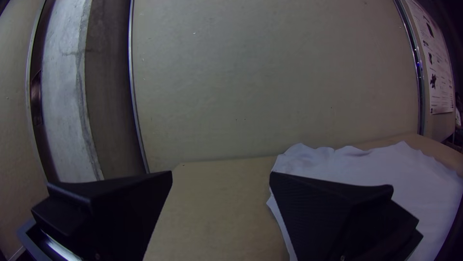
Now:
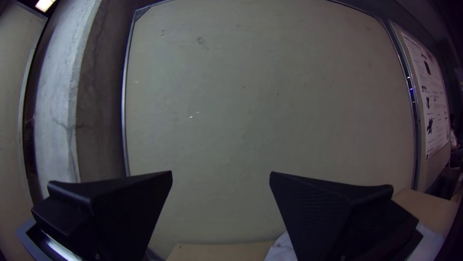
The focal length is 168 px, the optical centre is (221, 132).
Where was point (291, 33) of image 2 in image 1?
out of view
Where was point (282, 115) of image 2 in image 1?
[279, 29]
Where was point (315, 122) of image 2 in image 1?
[312, 38]
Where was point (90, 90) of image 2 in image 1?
[99, 23]
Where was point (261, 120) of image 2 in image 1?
[260, 32]
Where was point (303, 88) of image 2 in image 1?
[298, 10]
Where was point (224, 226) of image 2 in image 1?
[228, 139]
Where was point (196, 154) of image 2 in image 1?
[199, 64]
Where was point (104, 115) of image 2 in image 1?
[112, 44]
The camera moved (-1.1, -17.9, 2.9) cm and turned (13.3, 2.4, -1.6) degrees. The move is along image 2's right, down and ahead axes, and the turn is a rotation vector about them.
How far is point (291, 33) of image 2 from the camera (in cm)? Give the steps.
Match in image 1: out of view, so can't triangulate
Estimated depth ≈ 53.2 cm
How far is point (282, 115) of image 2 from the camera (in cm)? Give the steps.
Match in image 1: (279, 29)
Lens distortion: too large to triangulate
Estimated depth ≈ 52.8 cm
